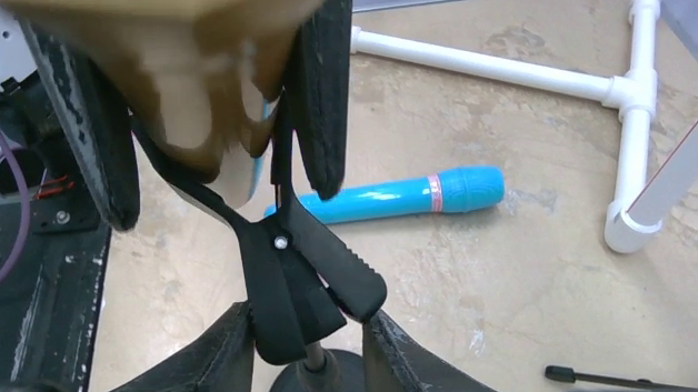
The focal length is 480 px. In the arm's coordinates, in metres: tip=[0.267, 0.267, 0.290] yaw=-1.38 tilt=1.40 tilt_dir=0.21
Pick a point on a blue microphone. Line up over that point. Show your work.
Blue microphone: pixel (462, 190)
Spot straight below the gripper: (310, 316)
Offset right in the image ≈ 0.126 m
Offset up in the image ≈ 0.225 m
Image right, in the arm's axes = (cos(yaw), sin(yaw)) = (cos(-1.38), sin(-1.38)) = (0.190, -0.982)
Image up, in the arm's axes = (-sin(yaw), cos(yaw)) = (0.982, 0.190)
Move = offset right * image right + offset up * image up = 0.126 * (0.190, -0.982) + 0.225 * (0.982, 0.190) = (0.245, -0.081) m
New position = tip + move = (0.267, 0.267) + (0.245, -0.081) = (0.512, 0.186) m
Length of the move = sqrt(0.245^2 + (-0.081)^2) = 0.258 m
Already lined up (within 0.02 m)? 0.258 >= 0.02, so no
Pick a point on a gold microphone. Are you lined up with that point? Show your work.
Gold microphone: pixel (185, 23)
Spot straight below the gripper: (310, 316)
Offset right in the image ≈ -0.007 m
Offset up in the image ≈ -0.010 m, ignoring height (the point only appears above the landing spot because of the viewpoint)
Image right, in the arm's axes = (cos(yaw), sin(yaw)) = (cos(-1.38), sin(-1.38)) = (0.190, -0.982)
Image up, in the arm's axes = (-sin(yaw), cos(yaw)) = (0.982, 0.190)
Move = offset right * image right + offset up * image up = -0.007 * (0.190, -0.982) + (-0.010) * (0.982, 0.190) = (-0.011, 0.005) m
New position = tip + move = (0.267, 0.267) + (-0.011, 0.005) = (0.256, 0.272) m
Length of the move = sqrt((-0.011)^2 + 0.005^2) = 0.012 m
Lined up (within 0.02 m)? 0.012 < 0.02, so yes
